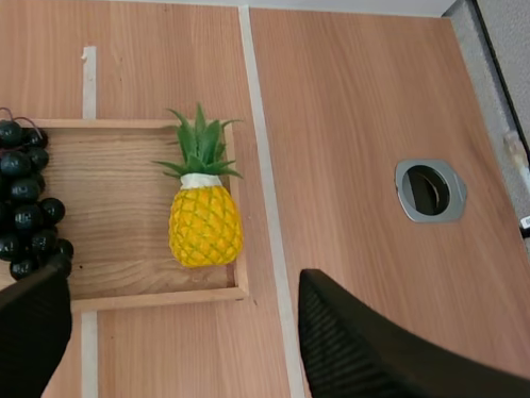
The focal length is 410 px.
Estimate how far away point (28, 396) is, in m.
0.094
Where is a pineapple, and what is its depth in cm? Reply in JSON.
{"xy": [204, 225], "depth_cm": 30.5}
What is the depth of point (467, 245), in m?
0.417
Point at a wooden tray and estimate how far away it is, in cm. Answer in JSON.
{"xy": [117, 195], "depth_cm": 35.6}
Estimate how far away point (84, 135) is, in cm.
36.6
